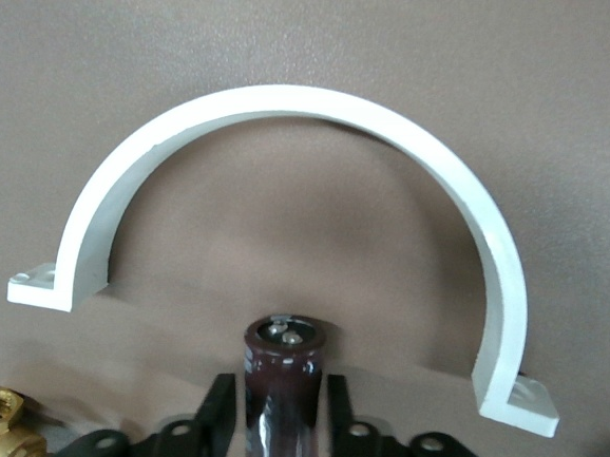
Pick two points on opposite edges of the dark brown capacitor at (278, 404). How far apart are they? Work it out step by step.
Physical span: about 2.5 cm
Endpoints: (246, 404), (317, 404)
Span in pixels = 317 - 246 = 71 px
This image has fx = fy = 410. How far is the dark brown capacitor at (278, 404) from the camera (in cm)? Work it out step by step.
Depth = focal length * physical span / span in pixels = 410 * 2.5 / 71 = 14.4 cm
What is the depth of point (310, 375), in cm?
14.0
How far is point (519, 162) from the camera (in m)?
0.137
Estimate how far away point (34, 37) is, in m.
0.145
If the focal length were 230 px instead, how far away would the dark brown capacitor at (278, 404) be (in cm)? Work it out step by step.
Depth = focal length * physical span / span in pixels = 230 * 2.5 / 71 = 8.1 cm
